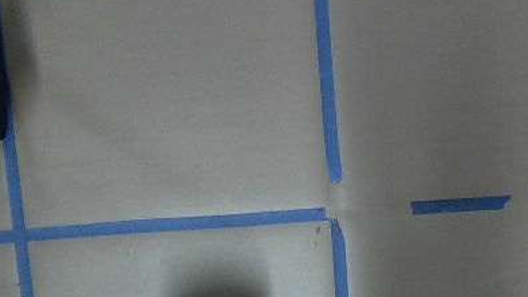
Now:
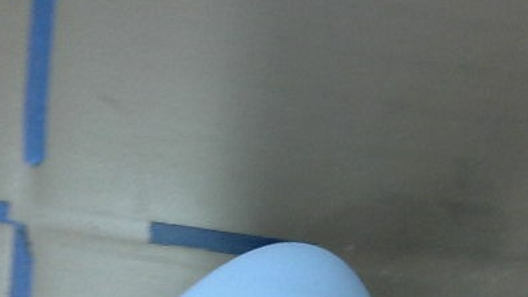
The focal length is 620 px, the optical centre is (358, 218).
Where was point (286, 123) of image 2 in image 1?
[482, 126]
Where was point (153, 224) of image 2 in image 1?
[413, 202]
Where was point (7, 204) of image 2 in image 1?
[324, 209]
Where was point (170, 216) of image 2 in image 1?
[422, 195]
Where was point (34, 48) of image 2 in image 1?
[329, 114]
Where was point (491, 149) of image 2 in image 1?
out of view
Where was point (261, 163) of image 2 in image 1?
[472, 153]
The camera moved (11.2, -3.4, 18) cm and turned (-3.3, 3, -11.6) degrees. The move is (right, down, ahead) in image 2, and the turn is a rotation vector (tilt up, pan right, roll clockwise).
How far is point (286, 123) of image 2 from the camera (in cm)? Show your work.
In image 1: (482, 126)
Lens distortion: small
Corrected for the turn = (482, 126) rotated by (3.3, -3, 11.6) degrees = (469, 114)
Shift in x = 469 - 286 = 183 px
Pixels from centre = 469 - 358 = 111 px
Depth = (focal length * move right - pixels from centre * move ahead) / shift = (620 * 11.2 - 111 * 18) / 183 = (6944 - 1998) / 183 = 4946 / 183 = 27.0 cm
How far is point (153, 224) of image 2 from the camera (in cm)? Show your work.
In image 1: (413, 202)
Lens distortion: small
Corrected for the turn = (413, 202) rotated by (3.3, -3, 11.6) degrees = (386, 175)
Shift in x = 386 - 153 = 233 px
Pixels from centre = 386 - 358 = 28 px
Depth = (focal length * move right - pixels from centre * move ahead) / shift = (620 * 11.2 - 28 * 18) / 233 = (6944 - 504) / 233 = 6440 / 233 = 27.6 cm
